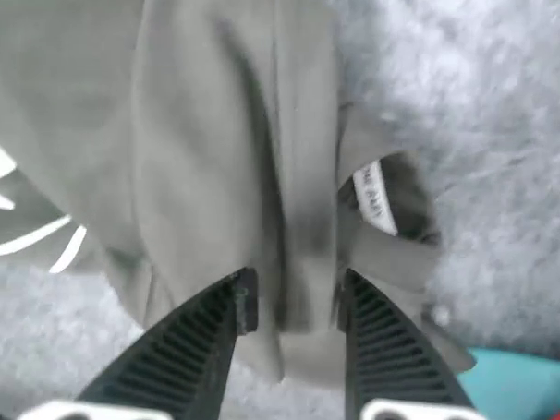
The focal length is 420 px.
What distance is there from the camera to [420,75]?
13.9 cm

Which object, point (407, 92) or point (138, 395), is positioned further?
point (407, 92)

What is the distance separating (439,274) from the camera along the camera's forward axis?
6.87 inches

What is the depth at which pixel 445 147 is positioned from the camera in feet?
0.492

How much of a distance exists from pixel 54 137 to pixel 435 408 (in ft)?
0.463

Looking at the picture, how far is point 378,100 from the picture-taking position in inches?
5.65

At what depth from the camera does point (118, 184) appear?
15.1cm

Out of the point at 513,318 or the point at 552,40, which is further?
the point at 513,318

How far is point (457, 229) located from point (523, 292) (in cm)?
4.5

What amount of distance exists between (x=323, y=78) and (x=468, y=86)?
0.052 m

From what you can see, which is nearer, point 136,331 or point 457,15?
point 457,15

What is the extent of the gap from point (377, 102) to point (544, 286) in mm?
109

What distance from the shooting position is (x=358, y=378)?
0.086 metres

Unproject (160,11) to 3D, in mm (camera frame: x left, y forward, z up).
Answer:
(37, 130, 61)

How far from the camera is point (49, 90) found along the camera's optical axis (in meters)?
0.141

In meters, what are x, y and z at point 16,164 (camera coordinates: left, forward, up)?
(0.092, 0.148, 0.016)

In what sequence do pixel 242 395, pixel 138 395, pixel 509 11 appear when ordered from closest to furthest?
1. pixel 138 395
2. pixel 509 11
3. pixel 242 395

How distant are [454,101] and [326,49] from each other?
0.050 metres

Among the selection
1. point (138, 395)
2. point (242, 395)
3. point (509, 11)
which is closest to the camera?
point (138, 395)

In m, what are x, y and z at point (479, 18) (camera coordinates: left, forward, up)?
(-0.063, 0.131, 0.060)

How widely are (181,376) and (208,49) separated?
95 mm

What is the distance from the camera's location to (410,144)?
150mm

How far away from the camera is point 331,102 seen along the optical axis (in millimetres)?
128
